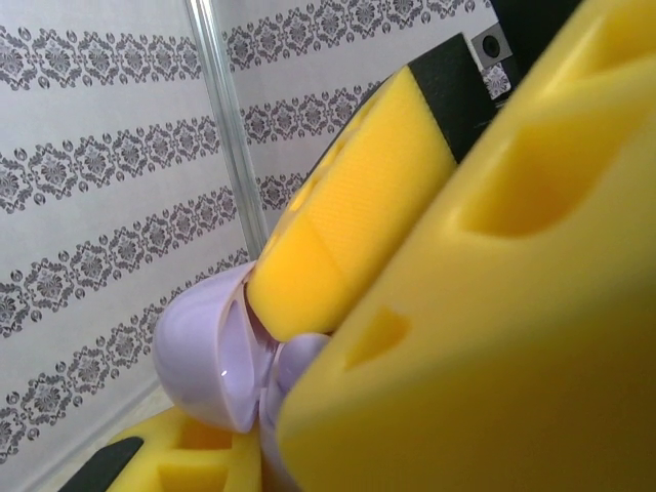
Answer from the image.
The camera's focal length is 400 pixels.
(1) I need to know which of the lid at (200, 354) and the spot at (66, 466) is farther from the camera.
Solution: the spot at (66, 466)
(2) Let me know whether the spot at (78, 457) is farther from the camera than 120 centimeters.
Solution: no
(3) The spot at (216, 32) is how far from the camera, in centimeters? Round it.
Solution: about 72 centimeters
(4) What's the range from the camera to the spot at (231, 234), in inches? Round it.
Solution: about 32 inches
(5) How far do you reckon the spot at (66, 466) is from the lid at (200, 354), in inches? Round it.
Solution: about 23 inches
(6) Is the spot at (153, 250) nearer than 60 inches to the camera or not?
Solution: yes
